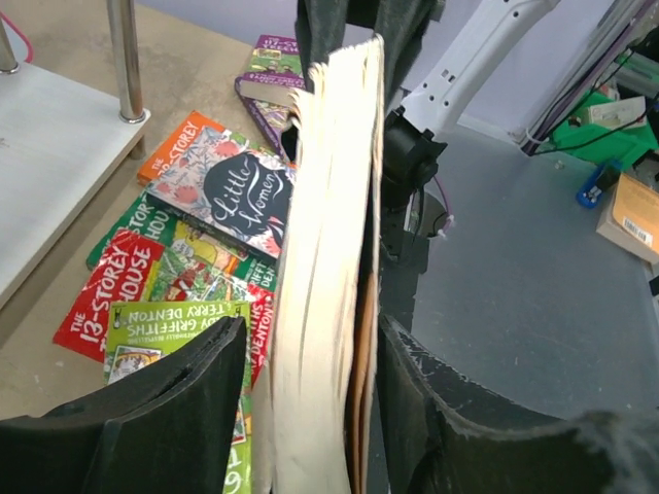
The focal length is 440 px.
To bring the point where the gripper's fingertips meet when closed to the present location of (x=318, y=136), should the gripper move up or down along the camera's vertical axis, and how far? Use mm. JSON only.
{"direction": "up", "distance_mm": 59}

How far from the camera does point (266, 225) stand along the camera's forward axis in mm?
521

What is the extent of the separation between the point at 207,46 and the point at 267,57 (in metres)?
0.119

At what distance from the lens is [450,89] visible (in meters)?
0.501

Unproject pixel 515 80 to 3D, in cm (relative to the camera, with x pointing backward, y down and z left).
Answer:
(-77.4, -29.2, -32.7)

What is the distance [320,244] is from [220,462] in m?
0.060

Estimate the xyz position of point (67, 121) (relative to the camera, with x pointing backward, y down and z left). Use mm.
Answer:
(-512, -145, 304)

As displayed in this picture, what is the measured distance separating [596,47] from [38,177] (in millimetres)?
801

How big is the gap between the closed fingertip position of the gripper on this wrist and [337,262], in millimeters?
43

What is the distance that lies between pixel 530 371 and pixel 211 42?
731 millimetres

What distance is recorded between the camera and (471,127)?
0.831 meters

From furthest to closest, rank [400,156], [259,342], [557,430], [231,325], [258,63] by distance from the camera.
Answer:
1. [258,63]
2. [400,156]
3. [259,342]
4. [231,325]
5. [557,430]

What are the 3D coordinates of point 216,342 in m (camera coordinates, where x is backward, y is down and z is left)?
(-0.113, 0.024, 0.029)

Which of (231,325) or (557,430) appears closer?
(557,430)

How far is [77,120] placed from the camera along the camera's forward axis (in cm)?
51.7

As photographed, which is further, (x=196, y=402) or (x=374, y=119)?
(x=374, y=119)

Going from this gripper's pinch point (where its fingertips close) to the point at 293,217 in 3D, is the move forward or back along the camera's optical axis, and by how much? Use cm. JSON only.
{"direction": "back", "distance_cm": 2.7}

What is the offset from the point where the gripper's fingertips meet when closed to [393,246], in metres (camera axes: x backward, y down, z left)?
(-0.455, -0.027, -0.094)

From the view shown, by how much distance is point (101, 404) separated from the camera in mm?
74

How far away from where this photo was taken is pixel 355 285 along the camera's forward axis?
11.0 cm

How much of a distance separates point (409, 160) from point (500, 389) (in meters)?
0.300

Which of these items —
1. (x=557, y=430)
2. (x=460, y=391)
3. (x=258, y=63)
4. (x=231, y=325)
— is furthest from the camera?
(x=258, y=63)

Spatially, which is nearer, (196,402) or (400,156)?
(196,402)

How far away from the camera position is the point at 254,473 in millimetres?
401

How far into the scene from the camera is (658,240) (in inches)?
29.30

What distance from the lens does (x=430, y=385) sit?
0.086m

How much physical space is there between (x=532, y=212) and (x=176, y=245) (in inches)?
22.52
